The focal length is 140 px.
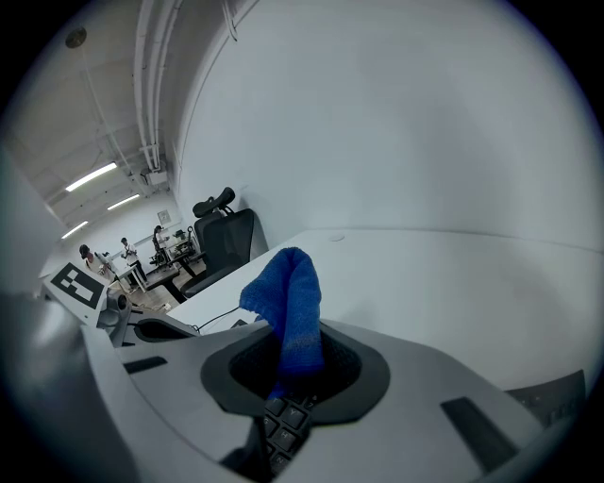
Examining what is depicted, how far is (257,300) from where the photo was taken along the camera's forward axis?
0.09 metres

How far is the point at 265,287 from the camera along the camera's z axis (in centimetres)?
9.4

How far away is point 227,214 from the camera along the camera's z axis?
39.04 inches

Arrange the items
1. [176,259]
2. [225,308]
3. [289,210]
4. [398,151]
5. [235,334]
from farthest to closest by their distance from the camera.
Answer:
[176,259] → [289,210] → [398,151] → [225,308] → [235,334]

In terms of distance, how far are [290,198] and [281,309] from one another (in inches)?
23.73

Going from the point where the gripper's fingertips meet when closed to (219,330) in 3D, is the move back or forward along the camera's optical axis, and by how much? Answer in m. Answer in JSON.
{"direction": "forward", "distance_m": 0.101}

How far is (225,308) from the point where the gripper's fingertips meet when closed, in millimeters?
227

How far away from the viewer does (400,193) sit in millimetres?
340

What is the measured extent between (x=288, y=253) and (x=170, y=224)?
19.067ft

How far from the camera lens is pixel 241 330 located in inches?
3.01

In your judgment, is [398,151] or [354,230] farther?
[354,230]

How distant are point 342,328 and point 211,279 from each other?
55.7 cm

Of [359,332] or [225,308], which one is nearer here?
[359,332]

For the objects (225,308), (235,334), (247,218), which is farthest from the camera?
(247,218)

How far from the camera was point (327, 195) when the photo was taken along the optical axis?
505 mm

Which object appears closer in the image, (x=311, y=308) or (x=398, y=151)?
(x=311, y=308)

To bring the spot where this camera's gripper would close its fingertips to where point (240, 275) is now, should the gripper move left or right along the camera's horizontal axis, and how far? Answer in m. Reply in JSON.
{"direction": "left", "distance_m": 0.164}

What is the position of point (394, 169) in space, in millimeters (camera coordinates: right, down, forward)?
(260, -214, 322)

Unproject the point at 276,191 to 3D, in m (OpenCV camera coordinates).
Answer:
(-0.113, -0.269, 0.668)

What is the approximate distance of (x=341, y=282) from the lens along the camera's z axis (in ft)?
0.82

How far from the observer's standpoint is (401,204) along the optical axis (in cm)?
35.0

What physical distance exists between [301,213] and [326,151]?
27.8 cm

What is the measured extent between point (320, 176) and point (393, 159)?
0.25 meters

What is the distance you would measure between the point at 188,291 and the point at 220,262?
605 mm

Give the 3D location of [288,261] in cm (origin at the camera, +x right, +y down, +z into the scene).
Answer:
(-0.9, 1.2, 11.0)

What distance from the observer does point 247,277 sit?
1.190 feet

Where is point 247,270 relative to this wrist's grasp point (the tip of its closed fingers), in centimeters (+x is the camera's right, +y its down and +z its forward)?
(-15.0, 1.7, 30.5)
